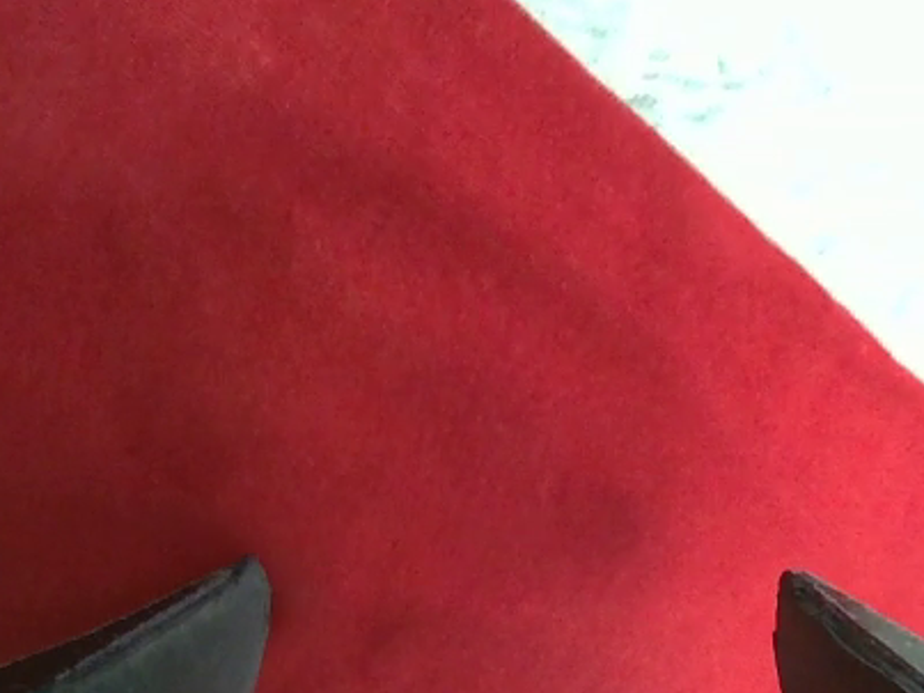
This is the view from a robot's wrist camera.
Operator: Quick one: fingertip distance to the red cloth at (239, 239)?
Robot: It measures 0.069 m.
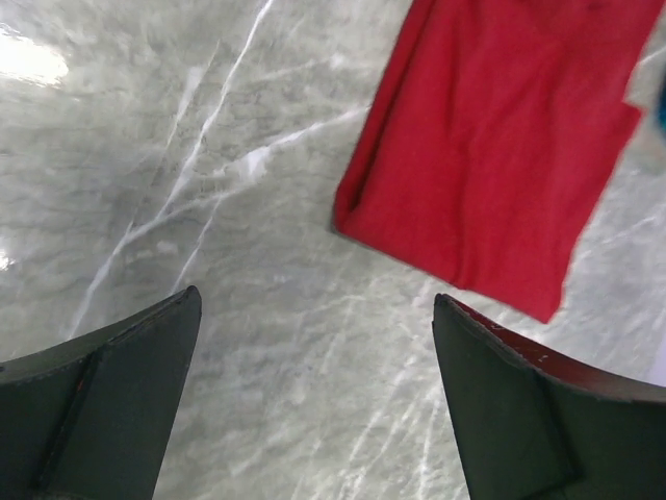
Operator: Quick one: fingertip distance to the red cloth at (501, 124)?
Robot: It measures 0.187 m.
